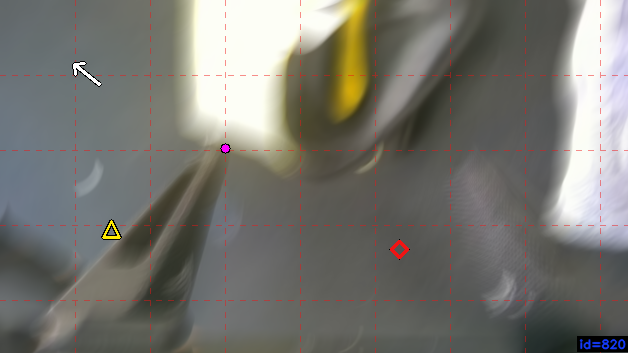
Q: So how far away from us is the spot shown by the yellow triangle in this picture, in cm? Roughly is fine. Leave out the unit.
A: 36
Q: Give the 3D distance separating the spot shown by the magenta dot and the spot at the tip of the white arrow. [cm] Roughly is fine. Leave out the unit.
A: 22
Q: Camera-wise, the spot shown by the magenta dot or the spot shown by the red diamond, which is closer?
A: spot shown by the red diamond
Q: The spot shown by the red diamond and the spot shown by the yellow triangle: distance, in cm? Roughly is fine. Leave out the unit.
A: 32
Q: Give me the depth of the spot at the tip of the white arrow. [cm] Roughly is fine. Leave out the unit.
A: 34
